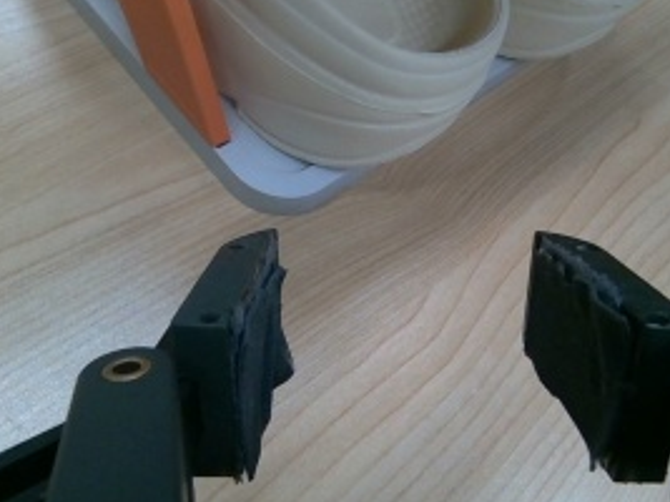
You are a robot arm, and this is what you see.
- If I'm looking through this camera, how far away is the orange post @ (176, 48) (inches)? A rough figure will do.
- 6 inches.
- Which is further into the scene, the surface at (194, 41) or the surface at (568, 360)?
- The surface at (194, 41).
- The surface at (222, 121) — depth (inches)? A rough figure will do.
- 7 inches.
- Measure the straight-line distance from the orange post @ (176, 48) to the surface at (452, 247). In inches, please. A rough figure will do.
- 4 inches.
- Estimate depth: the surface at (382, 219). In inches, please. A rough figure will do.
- 8 inches.
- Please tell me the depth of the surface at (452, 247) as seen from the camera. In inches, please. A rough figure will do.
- 8 inches.
